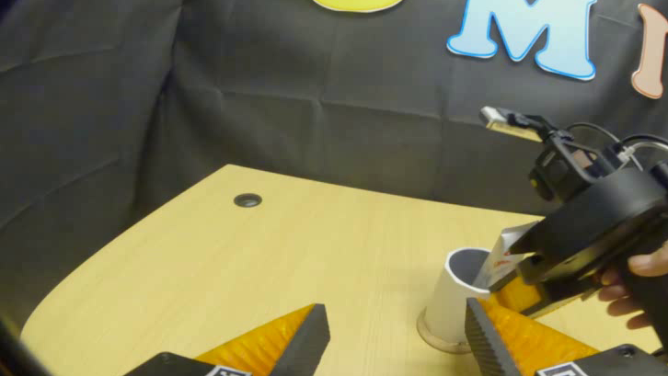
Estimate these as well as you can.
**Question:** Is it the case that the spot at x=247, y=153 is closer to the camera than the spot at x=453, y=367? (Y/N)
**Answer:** N

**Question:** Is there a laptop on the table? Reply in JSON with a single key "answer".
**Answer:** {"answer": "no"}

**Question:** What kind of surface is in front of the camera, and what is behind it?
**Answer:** It is a light wood-coloured tabletop with a dark cloth hanging behind it.

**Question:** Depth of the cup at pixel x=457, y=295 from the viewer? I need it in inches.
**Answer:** ~10.1 in

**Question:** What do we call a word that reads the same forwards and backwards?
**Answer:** A word like that is called a palindrome.

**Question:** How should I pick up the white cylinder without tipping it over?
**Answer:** Grip it gently around its sides, keep it upright and lift it straight up.

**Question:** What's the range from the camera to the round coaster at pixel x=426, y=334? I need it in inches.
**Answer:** ~12.4 in

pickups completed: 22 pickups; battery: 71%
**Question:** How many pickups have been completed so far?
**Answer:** 22 pickups

